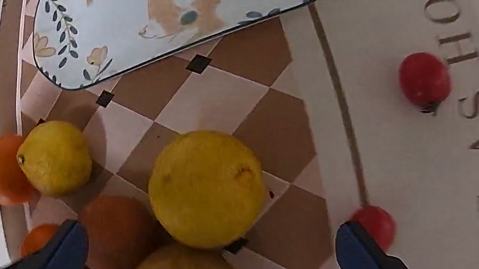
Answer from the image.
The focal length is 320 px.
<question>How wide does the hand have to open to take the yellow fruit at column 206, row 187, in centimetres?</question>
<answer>5.8 centimetres</answer>
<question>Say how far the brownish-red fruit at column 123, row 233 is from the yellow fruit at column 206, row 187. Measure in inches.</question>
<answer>2.7 inches</answer>
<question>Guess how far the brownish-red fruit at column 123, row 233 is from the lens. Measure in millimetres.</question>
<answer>179 millimetres</answer>
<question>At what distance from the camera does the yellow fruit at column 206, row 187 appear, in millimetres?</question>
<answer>147 millimetres</answer>
